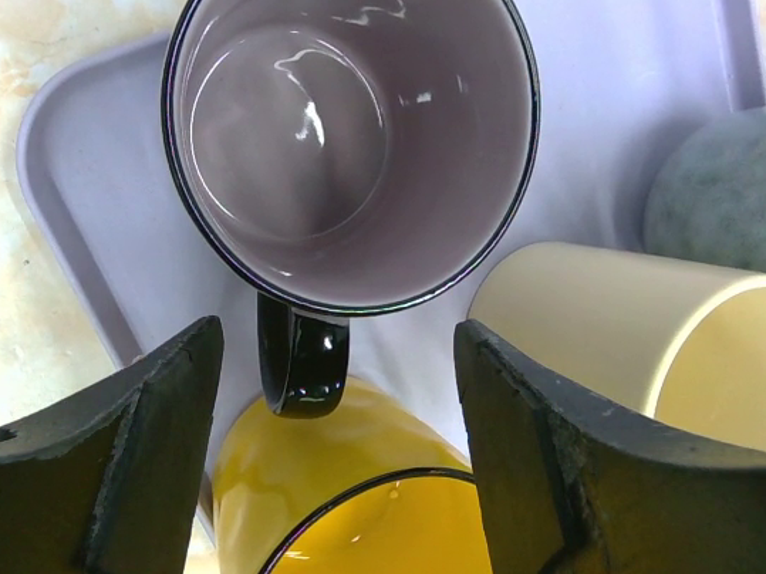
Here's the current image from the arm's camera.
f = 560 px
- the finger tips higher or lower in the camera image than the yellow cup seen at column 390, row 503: higher
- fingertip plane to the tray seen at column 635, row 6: 15.9 centimeters
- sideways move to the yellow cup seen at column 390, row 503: right by 2.1 centimeters
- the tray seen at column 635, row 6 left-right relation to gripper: right
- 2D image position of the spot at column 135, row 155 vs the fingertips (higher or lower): higher
